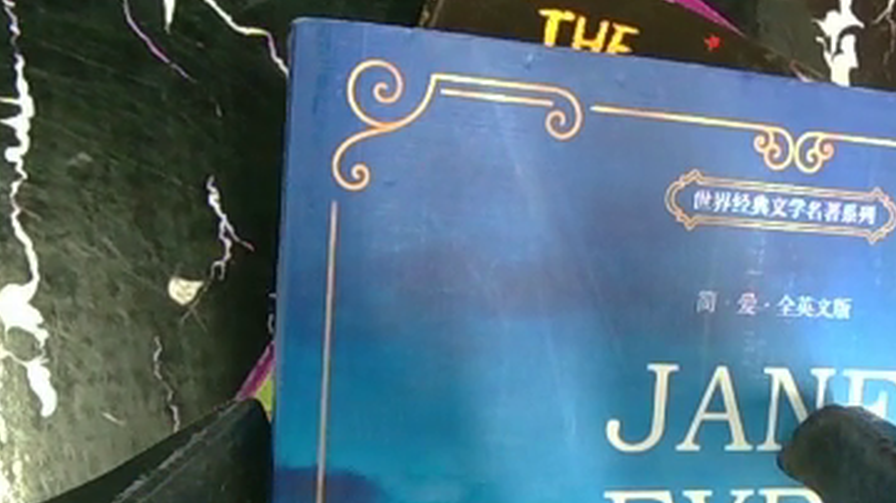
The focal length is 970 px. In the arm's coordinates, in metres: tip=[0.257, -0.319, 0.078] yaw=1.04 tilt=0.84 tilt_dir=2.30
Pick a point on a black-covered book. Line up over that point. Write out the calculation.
Black-covered book: pixel (566, 3)
Spot straight below the gripper: (556, 436)
Error right in the picture ≈ 0.010 m
Error up in the picture ≈ 0.072 m
Picture right, in the arm's axes = (cos(yaw), sin(yaw)) = (cos(1.04), sin(1.04)) = (0.506, 0.862)
Picture up, in the arm's axes = (-sin(yaw), cos(yaw)) = (-0.862, 0.506)
Move = error right · picture right + error up · picture up = 0.010 · (0.506, 0.862) + 0.072 · (-0.862, 0.506) = (-0.057, 0.045) m
New position = tip + move = (0.257, -0.319) + (-0.057, 0.045) = (0.200, -0.274) m
Length of the move = √((-0.057)² + 0.045²) = 0.073 m
Lined up already (within 0.02 m)? 0.073 ≥ 0.02, so no
